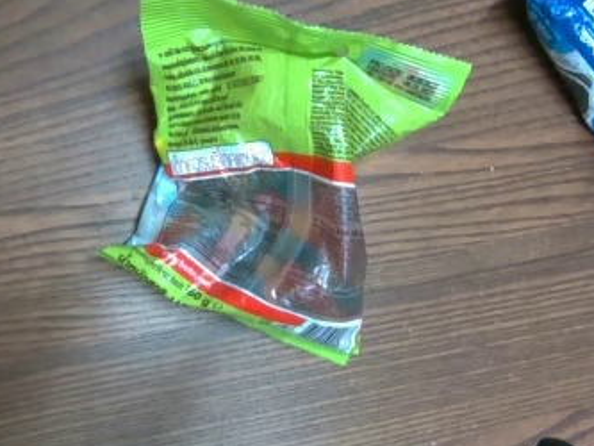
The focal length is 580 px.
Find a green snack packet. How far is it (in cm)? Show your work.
Location: (286, 95)
Edge pixels: (201, 307), (309, 25)
Span in pixels = sqrt((309 - 201)^2 + (307 - 25)^2) = 302 px
Actual span: about 12.9 cm
Distance from the camera = focal length * actual span / span in pixels = 580 * 12.9 / 302 = 24.8 cm
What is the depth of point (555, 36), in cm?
31.7
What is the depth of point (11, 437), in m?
0.277
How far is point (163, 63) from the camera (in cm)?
25.1
